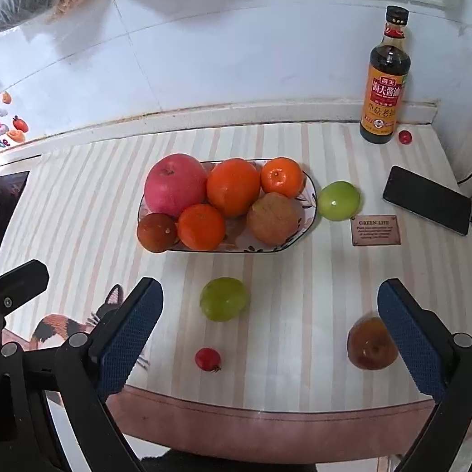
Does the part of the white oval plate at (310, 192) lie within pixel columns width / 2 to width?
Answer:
yes
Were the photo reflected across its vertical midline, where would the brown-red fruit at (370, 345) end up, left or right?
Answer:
left
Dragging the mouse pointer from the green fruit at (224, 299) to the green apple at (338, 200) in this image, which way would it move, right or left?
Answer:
right
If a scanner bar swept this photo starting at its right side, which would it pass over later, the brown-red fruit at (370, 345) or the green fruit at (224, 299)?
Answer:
the green fruit
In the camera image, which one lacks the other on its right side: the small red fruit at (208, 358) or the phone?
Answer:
the phone
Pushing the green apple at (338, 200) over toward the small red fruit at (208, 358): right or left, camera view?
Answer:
left
